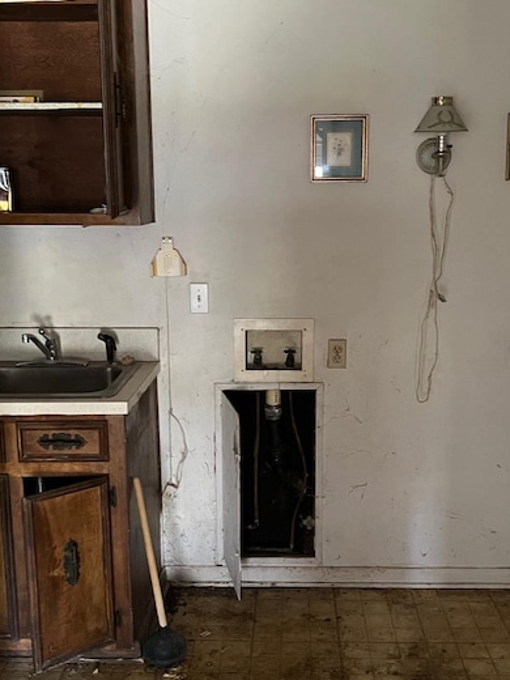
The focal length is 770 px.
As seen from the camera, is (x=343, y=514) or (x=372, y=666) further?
(x=343, y=514)

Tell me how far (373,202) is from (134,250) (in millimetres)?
885

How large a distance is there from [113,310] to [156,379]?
30cm

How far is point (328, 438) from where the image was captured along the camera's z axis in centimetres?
291

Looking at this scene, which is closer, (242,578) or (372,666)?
(372,666)

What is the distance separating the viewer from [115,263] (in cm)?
285

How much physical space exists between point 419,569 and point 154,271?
1.53 meters

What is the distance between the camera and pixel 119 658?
2522 mm

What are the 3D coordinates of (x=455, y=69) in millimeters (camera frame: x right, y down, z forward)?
(698, -936, 2678)

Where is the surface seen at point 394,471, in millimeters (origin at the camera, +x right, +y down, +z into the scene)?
(534, 504, 2913)

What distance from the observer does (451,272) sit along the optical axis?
9.15 ft

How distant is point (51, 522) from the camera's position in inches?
91.7

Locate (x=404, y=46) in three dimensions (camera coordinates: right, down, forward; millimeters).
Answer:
(519, -1014, 2678)

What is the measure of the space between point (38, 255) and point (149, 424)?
0.74m

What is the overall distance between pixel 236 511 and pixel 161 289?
865mm

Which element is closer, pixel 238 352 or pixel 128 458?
pixel 128 458

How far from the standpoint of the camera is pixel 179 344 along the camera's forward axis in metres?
2.90

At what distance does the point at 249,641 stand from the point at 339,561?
52 cm

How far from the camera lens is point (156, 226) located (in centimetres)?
283

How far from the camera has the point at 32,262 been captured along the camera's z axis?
2.86 meters

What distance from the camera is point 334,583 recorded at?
299cm
